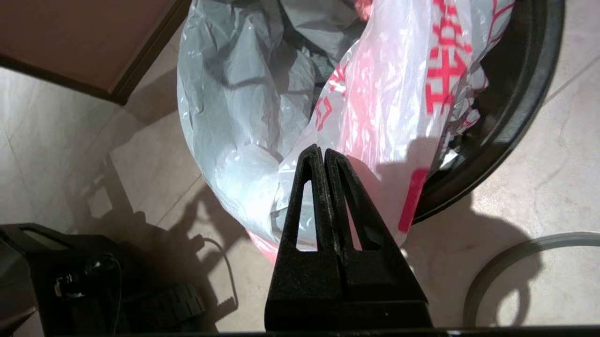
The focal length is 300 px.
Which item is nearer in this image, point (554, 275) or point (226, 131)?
point (226, 131)

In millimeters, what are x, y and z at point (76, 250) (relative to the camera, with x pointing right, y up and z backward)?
(-303, -109, -408)

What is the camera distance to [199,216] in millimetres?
576

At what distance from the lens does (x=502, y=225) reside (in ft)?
1.21

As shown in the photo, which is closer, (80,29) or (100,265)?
(100,265)

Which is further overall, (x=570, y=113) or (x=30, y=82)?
(x=30, y=82)

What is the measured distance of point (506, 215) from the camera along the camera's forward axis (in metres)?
0.37

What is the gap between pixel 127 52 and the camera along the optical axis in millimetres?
639

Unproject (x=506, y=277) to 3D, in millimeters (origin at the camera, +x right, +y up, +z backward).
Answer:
(247, -130, -361)

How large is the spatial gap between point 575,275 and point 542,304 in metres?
0.05

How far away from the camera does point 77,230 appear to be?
0.73 meters

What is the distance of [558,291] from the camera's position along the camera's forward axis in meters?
0.34

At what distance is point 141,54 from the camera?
659mm

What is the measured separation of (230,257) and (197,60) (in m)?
0.39

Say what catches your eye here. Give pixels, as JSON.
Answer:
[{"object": "bag", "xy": [375, 117]}]

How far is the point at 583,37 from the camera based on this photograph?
35.6cm

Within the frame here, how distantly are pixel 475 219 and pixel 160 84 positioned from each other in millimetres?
655
